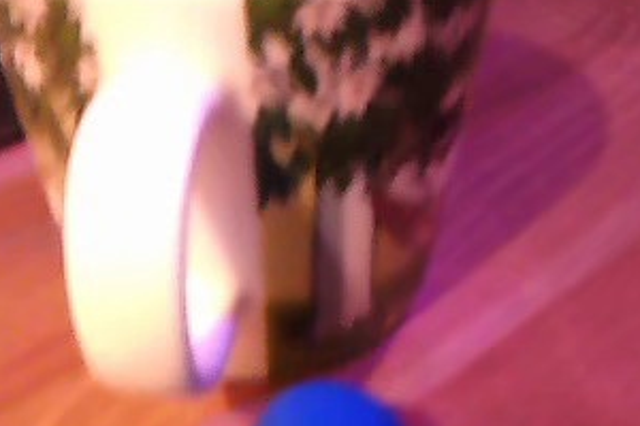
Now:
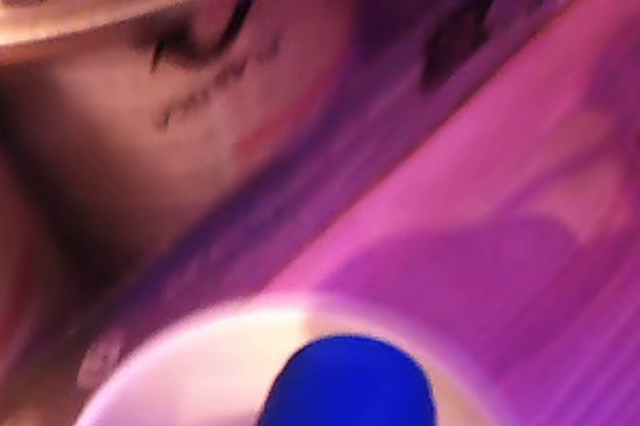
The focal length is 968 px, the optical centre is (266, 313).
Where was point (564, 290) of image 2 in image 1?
[549, 62]
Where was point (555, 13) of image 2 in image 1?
out of view
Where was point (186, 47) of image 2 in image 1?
out of view
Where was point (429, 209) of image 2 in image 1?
hidden
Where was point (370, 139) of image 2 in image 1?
out of view
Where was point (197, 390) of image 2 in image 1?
out of view
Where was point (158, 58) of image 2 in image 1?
out of view
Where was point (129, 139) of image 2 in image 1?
out of view
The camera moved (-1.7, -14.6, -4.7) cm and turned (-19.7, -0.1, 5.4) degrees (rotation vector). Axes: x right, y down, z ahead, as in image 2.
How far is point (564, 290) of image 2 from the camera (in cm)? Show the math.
In image 1: (549, 62)
Lens distortion: small
Without the rotation = (549, 62) rotated by (19.7, 0.1, -5.4) degrees = (554, -379)
Disparity in y = -379 - 290 = -669 px
Pixels from centre = -379 - 313 = -692 px
Depth = (focal length * move down - pixels from centre * move ahead) / disparity = (968 * (-14.6) - (-692) * (-4.7)) / (-669) = (-14132.8 - 3252.4) / (-669) = -17385.2 / (-669) = 26.0 cm
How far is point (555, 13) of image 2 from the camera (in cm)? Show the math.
In image 1: out of view, so can't triangulate
Depth by eye ≈ 29.5 cm
